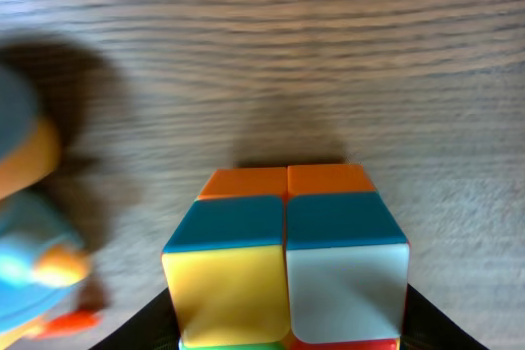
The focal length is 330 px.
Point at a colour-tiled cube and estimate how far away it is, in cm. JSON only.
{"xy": [222, 252], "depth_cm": 6.9}
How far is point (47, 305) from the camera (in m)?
0.11
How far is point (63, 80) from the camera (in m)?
0.11
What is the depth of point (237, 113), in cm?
11.1
